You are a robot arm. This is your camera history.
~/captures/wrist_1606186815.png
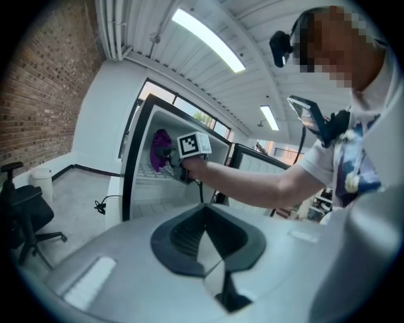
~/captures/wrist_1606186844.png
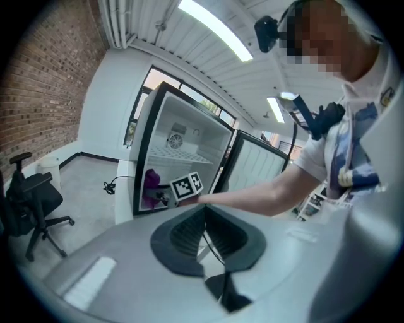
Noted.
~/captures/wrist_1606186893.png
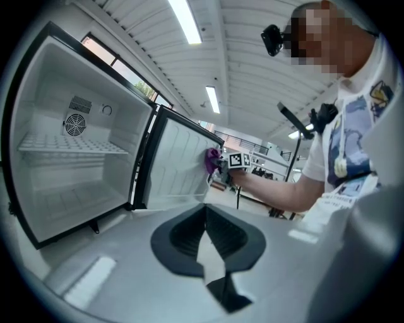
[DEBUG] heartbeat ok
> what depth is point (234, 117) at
~3.30 m.
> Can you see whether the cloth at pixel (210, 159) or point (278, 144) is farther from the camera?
Point (278, 144).
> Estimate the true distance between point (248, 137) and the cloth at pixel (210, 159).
~4.40 m.
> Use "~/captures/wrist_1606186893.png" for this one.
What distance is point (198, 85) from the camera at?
~2.26 m.
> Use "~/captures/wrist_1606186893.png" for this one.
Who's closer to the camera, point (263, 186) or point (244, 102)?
Point (263, 186).
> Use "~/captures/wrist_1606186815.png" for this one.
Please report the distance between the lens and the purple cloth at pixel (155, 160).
~0.33 m.
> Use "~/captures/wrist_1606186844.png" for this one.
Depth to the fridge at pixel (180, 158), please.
~0.38 m.
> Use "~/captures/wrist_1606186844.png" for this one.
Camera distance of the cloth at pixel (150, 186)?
~0.29 m.
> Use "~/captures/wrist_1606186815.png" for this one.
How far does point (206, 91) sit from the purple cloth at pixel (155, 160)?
~2.76 m.
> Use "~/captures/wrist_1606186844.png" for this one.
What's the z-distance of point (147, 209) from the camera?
~0.30 m.
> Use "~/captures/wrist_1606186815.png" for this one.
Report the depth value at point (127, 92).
~1.47 m.
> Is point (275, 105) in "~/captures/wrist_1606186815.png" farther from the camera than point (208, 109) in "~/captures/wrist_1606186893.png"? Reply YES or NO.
NO.
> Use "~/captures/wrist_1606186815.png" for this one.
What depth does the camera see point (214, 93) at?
~2.33 m.
